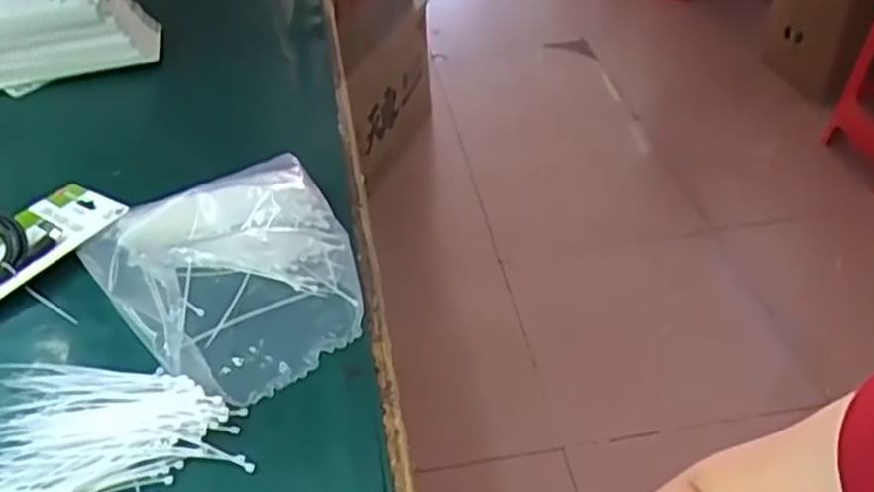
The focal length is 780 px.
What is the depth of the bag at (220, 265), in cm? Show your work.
Edge pixels: (178, 193), (306, 375)
True size: about 16.1 cm
Apparent size = sqrt((306 - 178)^2 + (375 - 193)^2) = 223 px
Distance from the camera = focal length * true size / apparent size = 780 * 16.1 / 223 = 56.3 cm
